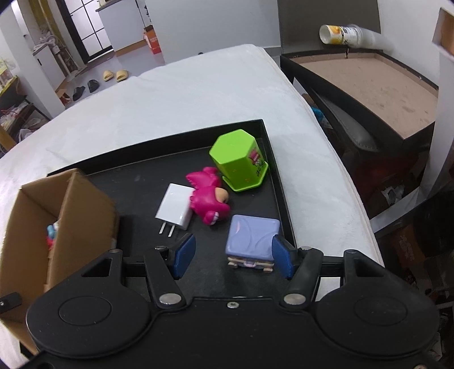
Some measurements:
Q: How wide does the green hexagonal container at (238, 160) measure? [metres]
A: about 0.049 m
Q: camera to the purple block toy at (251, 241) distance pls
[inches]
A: about 7.0 in
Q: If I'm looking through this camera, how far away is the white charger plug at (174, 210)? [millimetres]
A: about 228 mm
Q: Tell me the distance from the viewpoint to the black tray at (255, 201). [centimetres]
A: about 24.1 cm
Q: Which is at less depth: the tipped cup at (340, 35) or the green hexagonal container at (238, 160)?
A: the green hexagonal container
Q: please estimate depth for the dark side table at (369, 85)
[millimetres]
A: about 376 mm
